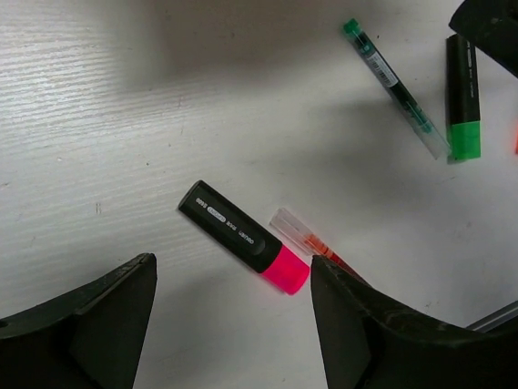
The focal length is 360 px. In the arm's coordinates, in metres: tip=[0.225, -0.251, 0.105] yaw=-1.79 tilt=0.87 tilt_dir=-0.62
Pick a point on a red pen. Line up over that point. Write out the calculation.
Red pen: at (310, 244)
Where the gripper would land: (176, 233)
Error right in the image ≈ 0.099 m
Error up in the image ≈ -0.013 m
Image right, in the arm's axes = (cos(yaw), sin(yaw)) = (cos(-1.79), sin(-1.79)) = (-0.217, -0.976)
Image up, in the arm's axes = (-sin(yaw), cos(yaw)) = (0.976, -0.217)
Move = error right × image right + error up × image up = 0.099 × (-0.217, -0.976) + (-0.013) × (0.976, -0.217) = (-0.034, -0.094) m
Goal = tip + move = (0.225, -0.251) + (-0.034, -0.094) = (0.191, -0.345) m
Distance to move = √((-0.034)² + (-0.094)²) = 0.100 m
Already lined up (within 0.02 m)? 0.100 ≥ 0.02, so no
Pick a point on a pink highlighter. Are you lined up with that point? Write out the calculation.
Pink highlighter: at (242, 240)
Where the gripper would land: (176, 233)
Error right in the image ≈ 0.040 m
Error up in the image ≈ -0.004 m
Image right, in the arm's axes = (cos(yaw), sin(yaw)) = (cos(-1.79), sin(-1.79)) = (-0.217, -0.976)
Image up, in the arm's axes = (-sin(yaw), cos(yaw)) = (0.976, -0.217)
Move = error right × image right + error up × image up = 0.040 × (-0.217, -0.976) + (-0.004) × (0.976, -0.217) = (-0.013, -0.038) m
Goal = tip + move = (0.225, -0.251) + (-0.013, -0.038) = (0.212, -0.289) m
Distance to move = √((-0.013)² + (-0.038)²) = 0.040 m
Lined up (within 0.02 m)? 0.040 ≥ 0.02, so no
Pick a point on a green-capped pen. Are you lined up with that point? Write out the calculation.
Green-capped pen: at (395, 87)
Where the gripper would land: (176, 233)
Error right in the image ≈ 0.171 m
Error up in the image ≈ 0.108 m
Image right, in the arm's axes = (cos(yaw), sin(yaw)) = (cos(-1.79), sin(-1.79)) = (-0.217, -0.976)
Image up, in the arm's axes = (-sin(yaw), cos(yaw)) = (0.976, -0.217)
Move = error right × image right + error up × image up = 0.171 × (-0.217, -0.976) + 0.108 × (0.976, -0.217) = (0.068, -0.190) m
Goal = tip + move = (0.225, -0.251) + (0.068, -0.190) = (0.293, -0.441) m
Distance to move = √(0.068² + (-0.190)²) = 0.202 m
Lined up (within 0.02 m)? 0.202 ≥ 0.02, so no
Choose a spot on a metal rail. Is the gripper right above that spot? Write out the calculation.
Metal rail: at (506, 314)
Where the gripper would land: (176, 233)
Error right in the image ≈ 0.356 m
Error up in the image ≈ -0.106 m
Image right, in the arm's axes = (cos(yaw), sin(yaw)) = (cos(-1.79), sin(-1.79)) = (-0.217, -0.976)
Image up, in the arm's axes = (-sin(yaw), cos(yaw)) = (0.976, -0.217)
Move = error right × image right + error up × image up = 0.356 × (-0.217, -0.976) + (-0.106) × (0.976, -0.217) = (-0.181, -0.324) m
Goal = tip + move = (0.225, -0.251) + (-0.181, -0.324) = (0.044, -0.575) m
Distance to move = √((-0.181)² + (-0.324)²) = 0.371 m
Lined up (within 0.02 m)? 0.371 ≥ 0.02, so no
